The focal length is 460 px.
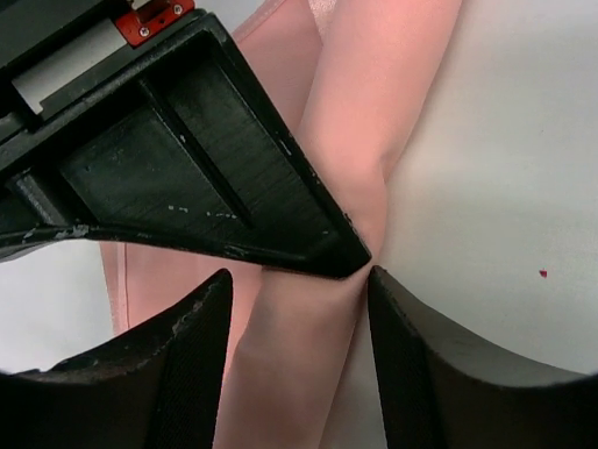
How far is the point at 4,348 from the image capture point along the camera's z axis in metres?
0.318

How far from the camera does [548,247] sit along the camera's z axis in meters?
0.125

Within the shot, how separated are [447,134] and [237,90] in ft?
0.236

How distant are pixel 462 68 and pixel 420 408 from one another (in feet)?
0.372

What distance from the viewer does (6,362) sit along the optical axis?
31.2 cm

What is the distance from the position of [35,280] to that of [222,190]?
247 mm

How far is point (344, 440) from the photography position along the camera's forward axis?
15.2cm

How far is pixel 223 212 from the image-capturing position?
123mm

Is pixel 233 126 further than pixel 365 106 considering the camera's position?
No

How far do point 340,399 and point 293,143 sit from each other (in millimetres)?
90

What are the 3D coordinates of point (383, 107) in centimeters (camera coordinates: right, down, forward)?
(2.6, -3.7, 14.2)

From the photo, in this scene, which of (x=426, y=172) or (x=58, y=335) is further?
(x=58, y=335)

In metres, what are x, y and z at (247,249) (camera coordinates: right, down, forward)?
(-0.014, 0.007, 0.127)

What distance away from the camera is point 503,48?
5.59 inches

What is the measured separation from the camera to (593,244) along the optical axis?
4.67 inches

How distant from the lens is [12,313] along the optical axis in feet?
1.049

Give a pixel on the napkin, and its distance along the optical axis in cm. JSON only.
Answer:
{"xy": [388, 57], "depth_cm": 13.9}

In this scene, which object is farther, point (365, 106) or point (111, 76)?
point (365, 106)
